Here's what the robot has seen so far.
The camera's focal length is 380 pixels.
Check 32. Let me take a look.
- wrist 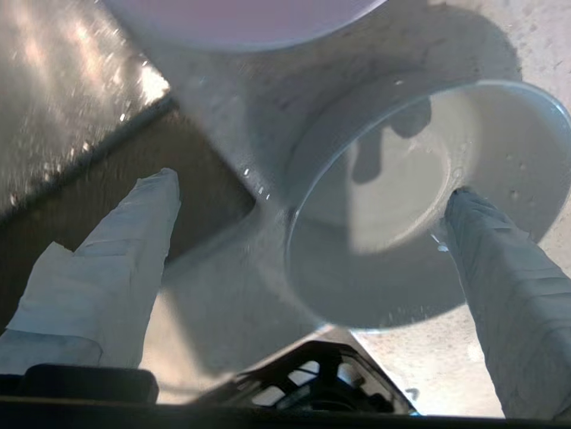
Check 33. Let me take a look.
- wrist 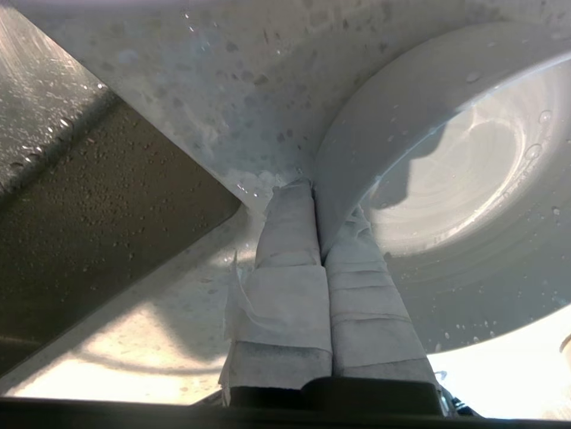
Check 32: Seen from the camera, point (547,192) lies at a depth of 0.172 metres.
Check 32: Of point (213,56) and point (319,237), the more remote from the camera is point (319,237).
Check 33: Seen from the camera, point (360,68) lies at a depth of 0.121 metres.
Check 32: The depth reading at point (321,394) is 0.346 metres.
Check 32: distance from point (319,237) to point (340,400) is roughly 0.209 metres
